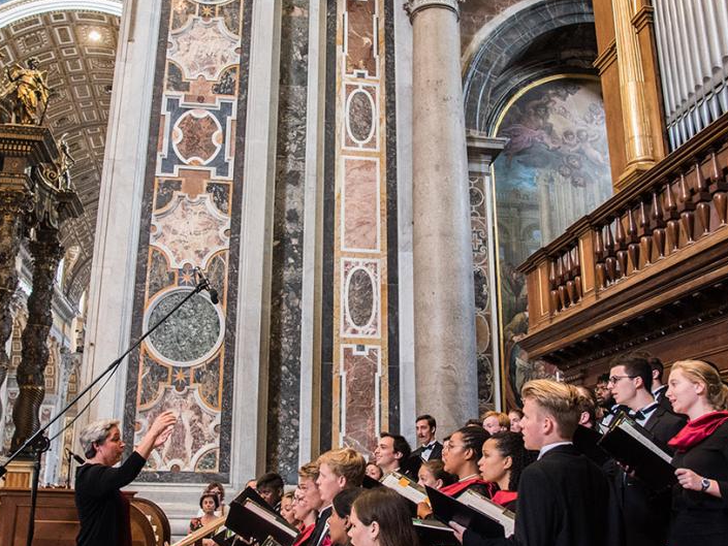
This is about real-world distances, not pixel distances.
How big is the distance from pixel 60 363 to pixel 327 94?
26.6 meters

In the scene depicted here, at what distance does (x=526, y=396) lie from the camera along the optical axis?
295cm

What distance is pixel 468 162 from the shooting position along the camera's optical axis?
11009mm

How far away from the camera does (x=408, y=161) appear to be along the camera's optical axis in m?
10.2

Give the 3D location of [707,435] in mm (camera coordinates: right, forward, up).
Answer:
(1338, 3110, -632)

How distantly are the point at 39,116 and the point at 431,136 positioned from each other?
6385 mm

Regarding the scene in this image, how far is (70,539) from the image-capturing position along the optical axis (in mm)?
4946

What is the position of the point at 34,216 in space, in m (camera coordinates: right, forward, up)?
(-5.42, 12.80, 0.93)

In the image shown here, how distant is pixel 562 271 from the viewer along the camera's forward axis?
7.00 meters

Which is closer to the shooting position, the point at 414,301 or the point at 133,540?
the point at 133,540

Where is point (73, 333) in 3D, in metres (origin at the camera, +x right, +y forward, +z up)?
(-13.12, 35.18, -2.75)

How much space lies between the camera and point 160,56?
9461mm

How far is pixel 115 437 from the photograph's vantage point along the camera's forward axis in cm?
415

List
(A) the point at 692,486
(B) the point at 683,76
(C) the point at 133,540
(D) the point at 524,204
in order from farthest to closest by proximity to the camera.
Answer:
(D) the point at 524,204
(B) the point at 683,76
(C) the point at 133,540
(A) the point at 692,486

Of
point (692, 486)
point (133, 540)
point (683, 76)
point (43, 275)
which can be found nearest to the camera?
point (692, 486)

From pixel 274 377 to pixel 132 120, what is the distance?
11.2 feet

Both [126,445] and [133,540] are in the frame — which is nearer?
[133,540]

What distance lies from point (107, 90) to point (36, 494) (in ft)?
70.9

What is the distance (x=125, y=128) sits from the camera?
9054 millimetres

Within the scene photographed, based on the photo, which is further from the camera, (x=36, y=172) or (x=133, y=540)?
(x=36, y=172)

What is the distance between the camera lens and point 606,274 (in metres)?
6.20

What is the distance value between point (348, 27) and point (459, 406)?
5.26m

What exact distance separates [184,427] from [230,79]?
4197mm
